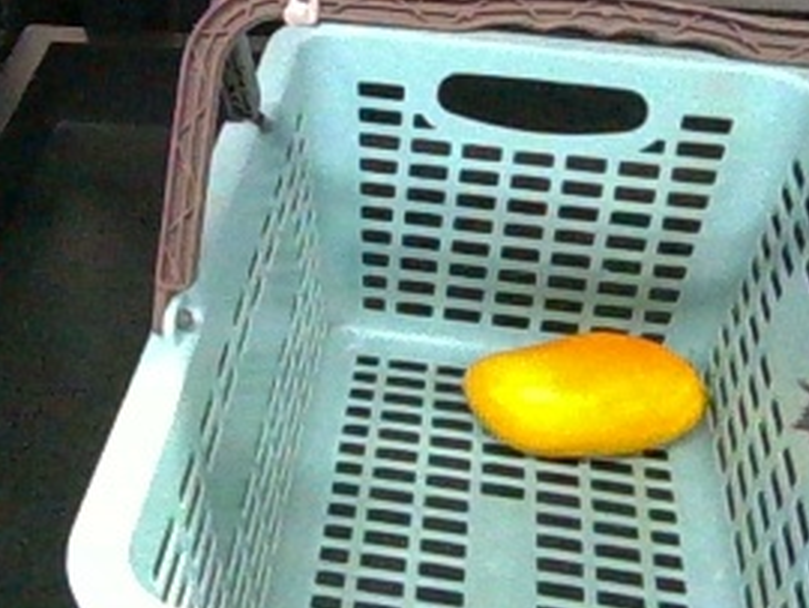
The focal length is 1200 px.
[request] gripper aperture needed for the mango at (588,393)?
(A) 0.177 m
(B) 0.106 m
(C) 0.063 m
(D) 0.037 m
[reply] C
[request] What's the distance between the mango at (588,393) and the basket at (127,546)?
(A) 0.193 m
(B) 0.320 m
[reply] B
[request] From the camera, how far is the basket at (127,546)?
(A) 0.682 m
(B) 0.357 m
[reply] B
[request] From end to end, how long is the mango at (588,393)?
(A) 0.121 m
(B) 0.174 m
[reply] A
